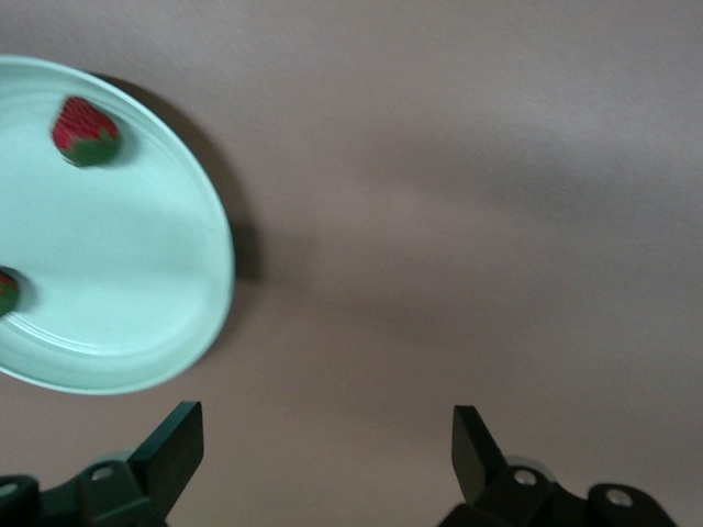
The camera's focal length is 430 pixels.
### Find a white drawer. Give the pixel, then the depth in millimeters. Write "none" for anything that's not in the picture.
none

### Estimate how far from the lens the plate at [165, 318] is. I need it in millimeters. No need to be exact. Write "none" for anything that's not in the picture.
279

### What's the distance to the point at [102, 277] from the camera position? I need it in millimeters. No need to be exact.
271

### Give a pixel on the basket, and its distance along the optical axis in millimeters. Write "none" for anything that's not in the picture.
none

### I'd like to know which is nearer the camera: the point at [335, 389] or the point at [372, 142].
point at [372, 142]

